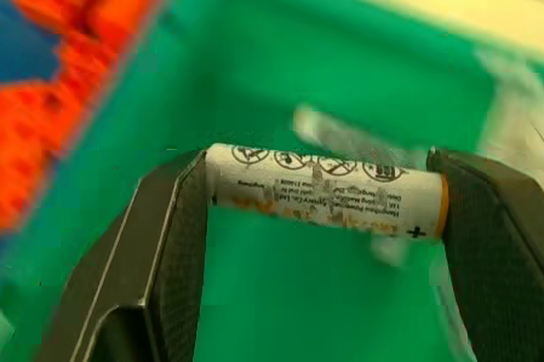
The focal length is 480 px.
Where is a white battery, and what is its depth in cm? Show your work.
Pixel: (325, 190)
Opposite edges: (320, 224), (330, 158)
Span in pixels = sqrt((330 - 320)**2 + (224 - 158)**2) = 67 px
Actual span ~ 1.3 cm
Distance from the camera = focal length * actual span / span in pixels = 480 * 1.3 / 67 = 9.3 cm
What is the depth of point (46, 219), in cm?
12.0
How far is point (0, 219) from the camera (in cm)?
17.6
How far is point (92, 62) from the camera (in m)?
0.20
